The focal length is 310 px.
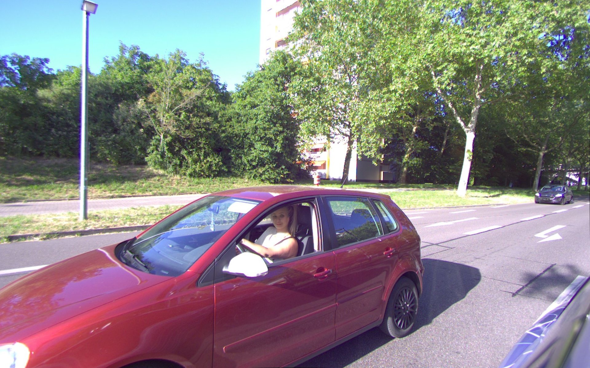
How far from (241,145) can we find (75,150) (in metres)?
10.2

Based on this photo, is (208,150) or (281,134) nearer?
(208,150)

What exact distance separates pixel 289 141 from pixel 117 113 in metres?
11.7

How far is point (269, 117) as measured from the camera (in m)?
23.0

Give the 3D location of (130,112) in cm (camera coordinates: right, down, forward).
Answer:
(-1021, -416, 1938)

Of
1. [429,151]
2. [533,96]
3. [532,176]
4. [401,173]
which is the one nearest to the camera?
[533,96]

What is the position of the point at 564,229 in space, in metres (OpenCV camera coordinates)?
(8.99, 1.55, 10.01)

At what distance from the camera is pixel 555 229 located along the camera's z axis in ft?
32.6

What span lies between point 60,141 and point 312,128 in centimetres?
1529

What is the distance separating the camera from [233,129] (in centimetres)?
2204

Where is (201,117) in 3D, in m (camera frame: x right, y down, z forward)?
(-6.46, -4.41, 22.05)

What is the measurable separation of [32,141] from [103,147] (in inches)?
136

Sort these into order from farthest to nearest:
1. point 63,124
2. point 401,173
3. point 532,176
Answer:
point 532,176 → point 401,173 → point 63,124

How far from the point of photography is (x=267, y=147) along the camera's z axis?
21.8 meters

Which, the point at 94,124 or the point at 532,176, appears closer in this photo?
the point at 94,124

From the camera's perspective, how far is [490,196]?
23086mm

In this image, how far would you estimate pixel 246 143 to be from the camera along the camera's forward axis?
73.2 ft

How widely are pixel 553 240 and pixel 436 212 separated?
269 inches

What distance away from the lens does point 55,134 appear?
17.6 m

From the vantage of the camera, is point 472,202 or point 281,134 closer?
point 472,202

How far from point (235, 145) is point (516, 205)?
18983 mm

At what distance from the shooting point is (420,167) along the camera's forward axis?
38.4m

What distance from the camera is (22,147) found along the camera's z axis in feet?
56.1
